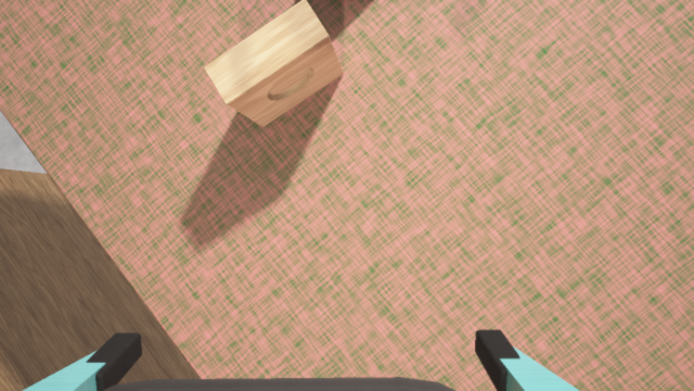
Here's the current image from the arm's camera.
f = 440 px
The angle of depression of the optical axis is 83 degrees.
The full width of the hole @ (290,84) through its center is 0.031 m.
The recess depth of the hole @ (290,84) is 0.004 m.
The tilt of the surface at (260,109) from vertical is 0 degrees.
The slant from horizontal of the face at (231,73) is 0 degrees.
